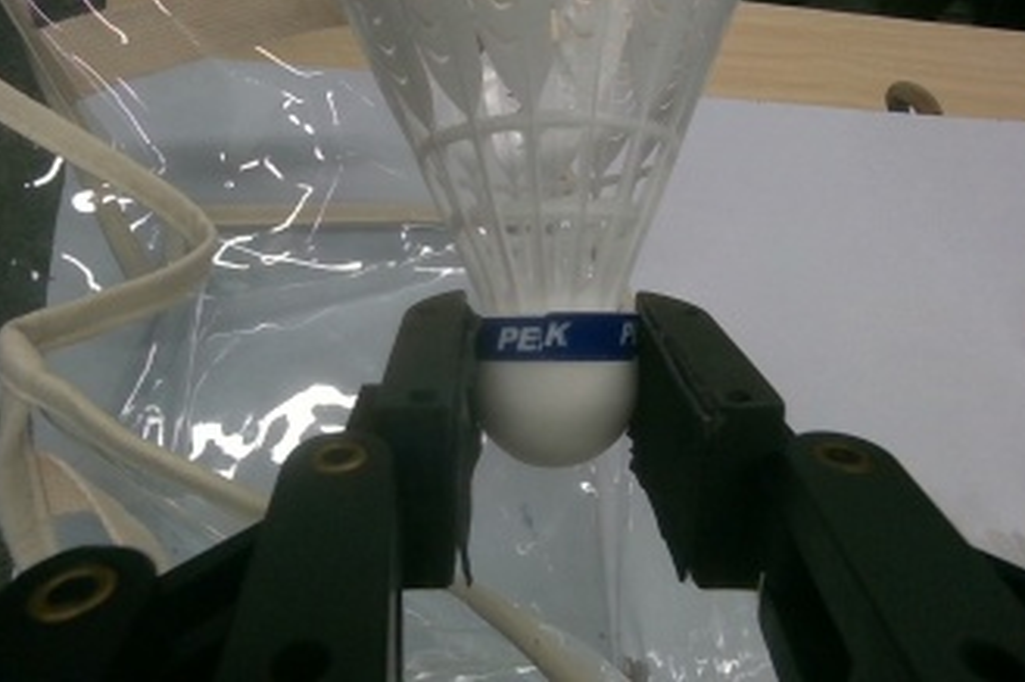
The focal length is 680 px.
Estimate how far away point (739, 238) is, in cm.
40.3
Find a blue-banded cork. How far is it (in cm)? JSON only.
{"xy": [553, 403], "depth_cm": 9.4}
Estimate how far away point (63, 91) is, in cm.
24.2
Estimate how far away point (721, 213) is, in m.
0.41
